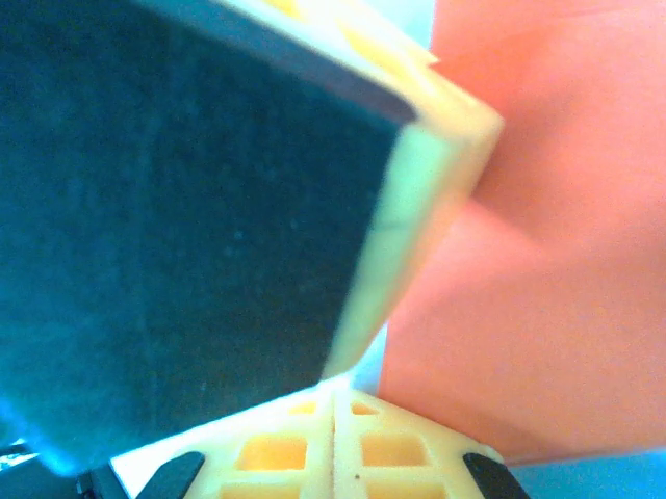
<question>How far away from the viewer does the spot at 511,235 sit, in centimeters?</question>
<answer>6.5 cm</answer>
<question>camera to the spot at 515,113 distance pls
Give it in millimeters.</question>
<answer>61 mm</answer>
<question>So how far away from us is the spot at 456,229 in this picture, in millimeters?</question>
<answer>72 mm</answer>
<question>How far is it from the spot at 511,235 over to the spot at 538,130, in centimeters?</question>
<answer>1.6 cm</answer>
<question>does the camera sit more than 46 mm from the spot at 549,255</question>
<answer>yes</answer>
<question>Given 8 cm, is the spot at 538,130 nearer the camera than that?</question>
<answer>yes</answer>
